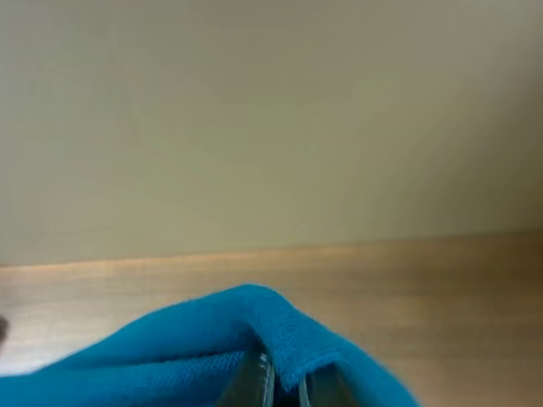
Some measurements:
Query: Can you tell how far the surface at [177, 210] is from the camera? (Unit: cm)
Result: The camera is 72.2 cm from the surface at [177, 210].
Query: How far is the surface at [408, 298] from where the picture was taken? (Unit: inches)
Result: Roughly 26.6 in.
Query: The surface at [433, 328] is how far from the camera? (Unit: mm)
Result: Close to 629 mm.
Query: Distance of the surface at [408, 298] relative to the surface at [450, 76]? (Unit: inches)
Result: Roughly 14.9 in.
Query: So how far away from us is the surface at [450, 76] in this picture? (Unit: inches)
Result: About 20.5 in.
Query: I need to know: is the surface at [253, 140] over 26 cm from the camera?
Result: yes
